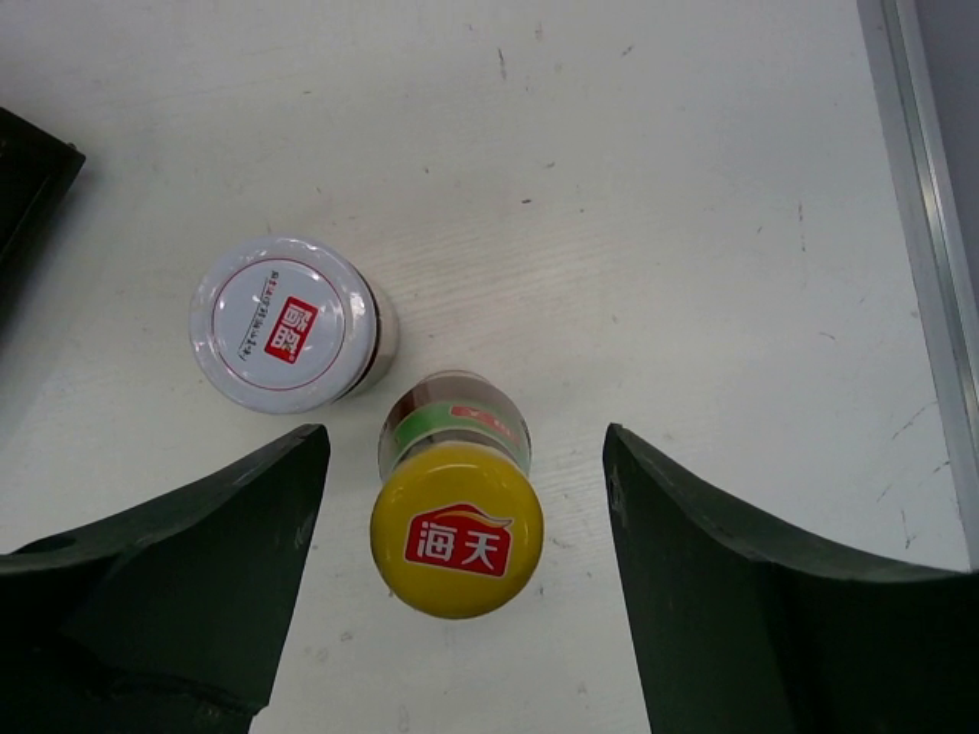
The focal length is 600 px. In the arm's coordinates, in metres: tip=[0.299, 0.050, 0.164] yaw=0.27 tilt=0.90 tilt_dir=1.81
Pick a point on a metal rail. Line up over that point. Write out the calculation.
Metal rail: pixel (918, 184)
Spot straight below the gripper: (464, 442)
Gap right in the picture ≈ 0.242 m
Gap up in the picture ≈ 0.123 m
Picture right, in the arm's axes = (cos(yaw), sin(yaw)) = (cos(0.27), sin(0.27)) = (0.964, 0.267)
Picture up, in the arm's axes = (-sin(yaw), cos(yaw)) = (-0.267, 0.964)
Move = gap right * picture right + gap up * picture up = 0.242 * (0.964, 0.267) + 0.123 * (-0.267, 0.964) = (0.200, 0.183) m
Goal = tip + move = (0.299, 0.050) + (0.200, 0.183) = (0.499, 0.233) m
Length of the move = sqrt(0.200^2 + 0.183^2) = 0.271 m
Lined up before the move (within 0.02 m)? 0.271 >= 0.02, so no
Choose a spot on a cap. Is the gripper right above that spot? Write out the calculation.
Cap: pixel (456, 529)
Spot straight below the gripper: (464, 442)
Gap right in the picture ≈ -0.001 m
Gap up in the picture ≈ -0.012 m
Picture right, in the arm's axes = (cos(yaw), sin(yaw)) = (cos(0.27), sin(0.27)) = (0.964, 0.267)
Picture up, in the arm's axes = (-sin(yaw), cos(yaw)) = (-0.267, 0.964)
Move = gap right * picture right + gap up * picture up = -0.001 * (0.964, 0.267) + (-0.012) * (-0.267, 0.964) = (0.002, -0.012) m
Goal = tip + move = (0.299, 0.050) + (0.002, -0.012) = (0.301, 0.038) m
Length of the move = sqrt(0.002^2 + (-0.012)^2) = 0.012 m
Lined up (within 0.02 m)? 0.012 < 0.02, so yes
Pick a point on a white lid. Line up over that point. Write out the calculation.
White lid: pixel (283, 324)
Spot straight below the gripper: (464, 442)
Gap right in the picture ≈ -0.061 m
Gap up in the picture ≈ 0.034 m
Picture right, in the arm's axes = (cos(yaw), sin(yaw)) = (cos(0.27), sin(0.27)) = (0.964, 0.267)
Picture up, in the arm's axes = (-sin(yaw), cos(yaw)) = (-0.267, 0.964)
Move = gap right * picture right + gap up * picture up = -0.061 * (0.964, 0.267) + 0.034 * (-0.267, 0.964) = (-0.068, 0.016) m
Goal = tip + move = (0.299, 0.050) + (-0.068, 0.016) = (0.231, 0.066) m
Length of the move = sqrt((-0.068)^2 + 0.016^2) = 0.070 m
Lined up before the move (within 0.02 m)? 0.070 >= 0.02, so no
